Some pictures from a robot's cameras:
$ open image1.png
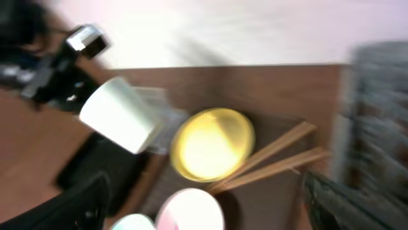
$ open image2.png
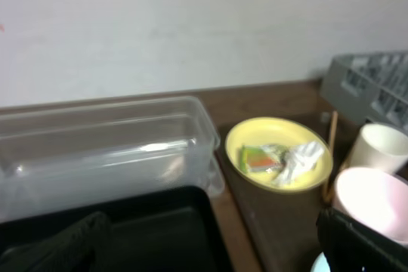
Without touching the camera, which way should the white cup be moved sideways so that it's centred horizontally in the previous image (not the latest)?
Right

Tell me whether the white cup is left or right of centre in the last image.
Right

